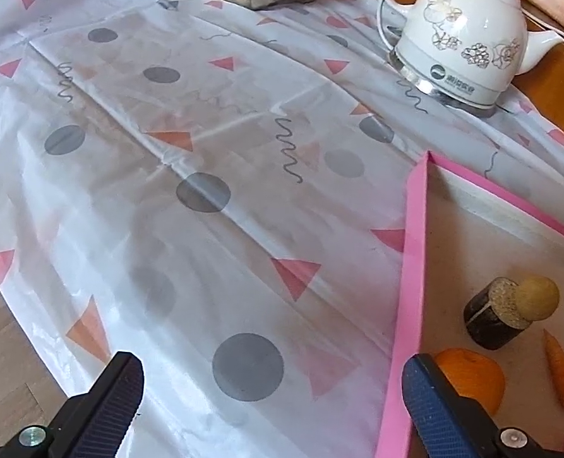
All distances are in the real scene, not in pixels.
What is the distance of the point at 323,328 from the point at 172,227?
0.09 m

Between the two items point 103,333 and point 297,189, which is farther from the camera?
point 297,189

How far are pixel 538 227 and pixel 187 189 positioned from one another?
266mm

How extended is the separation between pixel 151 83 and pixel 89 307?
187 millimetres

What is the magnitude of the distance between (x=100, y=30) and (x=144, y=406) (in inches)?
13.80

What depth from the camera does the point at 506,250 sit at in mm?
257

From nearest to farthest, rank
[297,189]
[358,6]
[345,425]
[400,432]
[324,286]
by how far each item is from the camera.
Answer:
1. [400,432]
2. [345,425]
3. [324,286]
4. [297,189]
5. [358,6]

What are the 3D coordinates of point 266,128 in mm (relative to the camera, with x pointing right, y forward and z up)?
(-11, 272, 72)

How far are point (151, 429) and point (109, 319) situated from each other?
54 mm

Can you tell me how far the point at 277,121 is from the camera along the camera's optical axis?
0.28 metres

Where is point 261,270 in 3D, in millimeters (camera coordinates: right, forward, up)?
(-10, 190, -20)

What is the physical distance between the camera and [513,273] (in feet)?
0.80

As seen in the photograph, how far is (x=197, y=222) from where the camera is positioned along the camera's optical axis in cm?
19.8

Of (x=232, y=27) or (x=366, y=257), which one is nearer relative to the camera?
(x=366, y=257)

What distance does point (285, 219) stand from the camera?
0.710 feet

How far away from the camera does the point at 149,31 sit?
340 mm

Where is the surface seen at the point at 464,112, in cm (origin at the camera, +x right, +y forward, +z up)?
(20.4, 38.7, 13.3)

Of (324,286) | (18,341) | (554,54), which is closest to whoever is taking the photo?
(324,286)

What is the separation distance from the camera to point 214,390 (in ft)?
0.49

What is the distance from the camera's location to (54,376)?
15.7cm

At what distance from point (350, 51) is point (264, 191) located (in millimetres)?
267

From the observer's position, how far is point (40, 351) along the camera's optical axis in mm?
161

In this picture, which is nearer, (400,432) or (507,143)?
(400,432)
